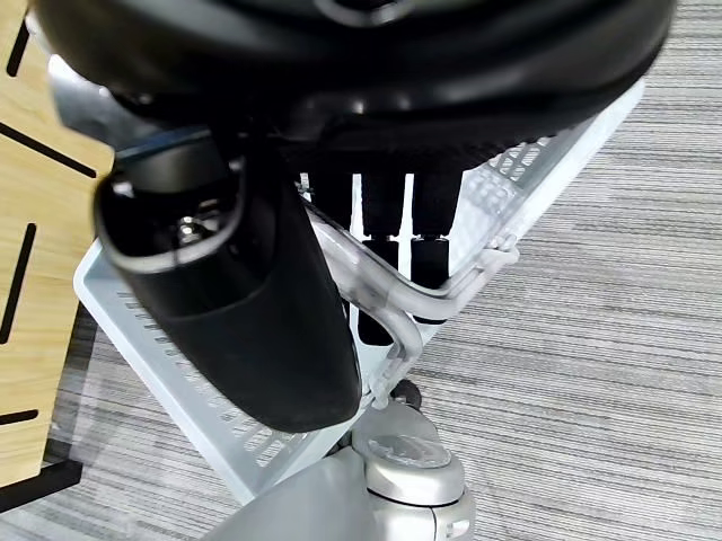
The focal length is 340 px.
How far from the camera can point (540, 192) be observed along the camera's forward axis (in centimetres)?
19.9

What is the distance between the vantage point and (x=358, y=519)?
0.174 metres

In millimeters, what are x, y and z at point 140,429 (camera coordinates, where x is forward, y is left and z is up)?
(676, 435, -296)

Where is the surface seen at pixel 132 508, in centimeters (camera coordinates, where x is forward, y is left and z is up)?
(65.4, 43.9, -44.1)

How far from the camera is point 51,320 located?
581mm

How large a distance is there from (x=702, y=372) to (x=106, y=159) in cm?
105.4

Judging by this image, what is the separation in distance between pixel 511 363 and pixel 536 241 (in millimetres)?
205

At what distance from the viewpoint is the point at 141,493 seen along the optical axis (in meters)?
0.655

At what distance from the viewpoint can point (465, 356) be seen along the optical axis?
1.838ft

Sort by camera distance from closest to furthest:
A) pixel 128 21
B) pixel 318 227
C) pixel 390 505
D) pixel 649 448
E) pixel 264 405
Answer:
pixel 128 21
pixel 264 405
pixel 318 227
pixel 390 505
pixel 649 448

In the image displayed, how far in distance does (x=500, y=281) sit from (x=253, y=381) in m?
0.562

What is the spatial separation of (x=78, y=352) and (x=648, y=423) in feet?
3.470

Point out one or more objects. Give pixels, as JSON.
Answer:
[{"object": "basket handle", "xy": [384, 276]}]

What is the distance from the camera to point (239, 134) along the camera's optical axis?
5.2cm

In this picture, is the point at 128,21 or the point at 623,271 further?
the point at 623,271

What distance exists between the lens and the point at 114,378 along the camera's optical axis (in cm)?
70.6

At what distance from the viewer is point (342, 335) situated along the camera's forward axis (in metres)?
0.074

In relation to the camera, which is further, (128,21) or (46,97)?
(46,97)
